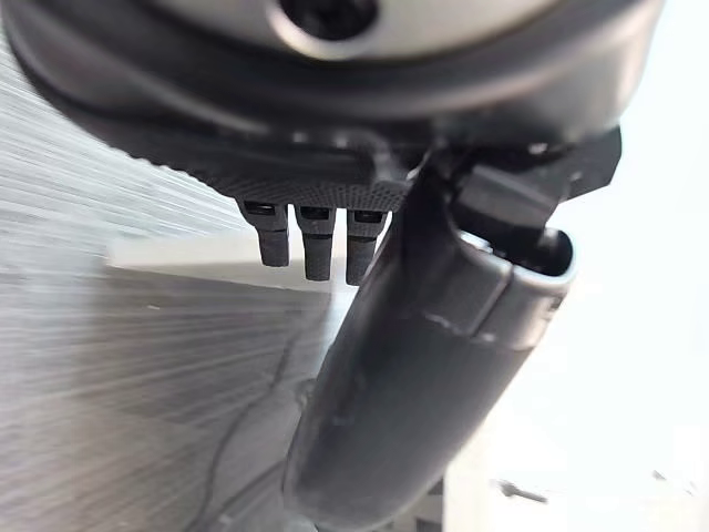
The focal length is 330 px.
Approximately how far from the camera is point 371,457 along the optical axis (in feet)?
0.257

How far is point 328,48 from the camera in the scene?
0.048m

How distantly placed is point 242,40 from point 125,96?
0.061 ft

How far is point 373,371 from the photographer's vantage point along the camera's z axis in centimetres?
6.3

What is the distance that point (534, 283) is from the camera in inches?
2.02

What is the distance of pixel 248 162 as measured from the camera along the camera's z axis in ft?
0.200

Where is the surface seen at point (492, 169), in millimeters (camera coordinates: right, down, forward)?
(19, -17, 50)

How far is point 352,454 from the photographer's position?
80 millimetres

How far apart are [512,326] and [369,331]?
2.5 cm

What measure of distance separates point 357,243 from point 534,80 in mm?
115

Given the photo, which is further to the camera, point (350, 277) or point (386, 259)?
point (350, 277)

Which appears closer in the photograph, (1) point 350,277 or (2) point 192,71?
(2) point 192,71

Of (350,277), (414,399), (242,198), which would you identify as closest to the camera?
(414,399)

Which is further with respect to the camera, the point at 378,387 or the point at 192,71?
the point at 378,387

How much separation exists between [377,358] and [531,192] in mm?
38

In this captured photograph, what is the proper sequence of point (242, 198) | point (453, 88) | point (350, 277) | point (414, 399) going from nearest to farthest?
1. point (453, 88)
2. point (414, 399)
3. point (242, 198)
4. point (350, 277)

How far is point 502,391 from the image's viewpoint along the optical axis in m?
0.066

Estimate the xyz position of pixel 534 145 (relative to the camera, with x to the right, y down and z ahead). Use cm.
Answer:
(2.5, -2.0, 5.1)

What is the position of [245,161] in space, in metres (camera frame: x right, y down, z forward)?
(-0.022, -0.021, 0.060)

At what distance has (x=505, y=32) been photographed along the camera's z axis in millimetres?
43

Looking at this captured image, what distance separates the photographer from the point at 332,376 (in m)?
0.073

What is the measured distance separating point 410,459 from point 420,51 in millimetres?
76
